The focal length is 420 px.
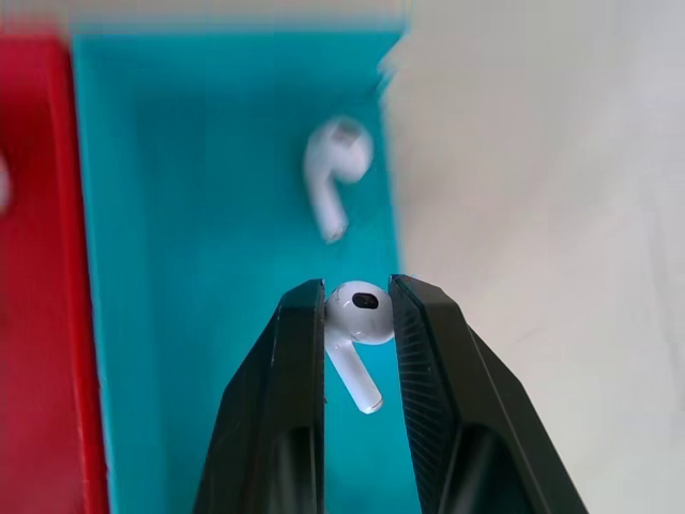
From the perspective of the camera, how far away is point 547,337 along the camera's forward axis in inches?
6.79

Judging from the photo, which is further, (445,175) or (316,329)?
(445,175)

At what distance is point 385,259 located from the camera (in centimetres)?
16.1

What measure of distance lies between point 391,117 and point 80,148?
0.11 meters

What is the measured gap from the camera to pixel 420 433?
0.234 ft

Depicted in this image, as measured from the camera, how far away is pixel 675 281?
0.18 meters

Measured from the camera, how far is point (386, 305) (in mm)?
96

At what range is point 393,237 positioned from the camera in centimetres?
16.3

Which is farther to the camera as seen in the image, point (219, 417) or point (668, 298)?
point (668, 298)

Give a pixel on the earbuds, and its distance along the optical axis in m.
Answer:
(356,334), 0.096 m

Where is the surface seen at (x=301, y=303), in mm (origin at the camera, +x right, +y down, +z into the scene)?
(-7, 8, 79)

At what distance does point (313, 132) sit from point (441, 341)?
0.11 m

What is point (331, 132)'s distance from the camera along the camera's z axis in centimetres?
15.2

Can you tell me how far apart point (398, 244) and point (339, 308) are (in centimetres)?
7.4

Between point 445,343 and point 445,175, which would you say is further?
point 445,175

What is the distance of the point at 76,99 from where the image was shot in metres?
0.12

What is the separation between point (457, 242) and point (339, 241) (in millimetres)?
47

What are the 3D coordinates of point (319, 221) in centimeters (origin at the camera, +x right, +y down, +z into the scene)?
(-0.6, -1.4, 15.6)
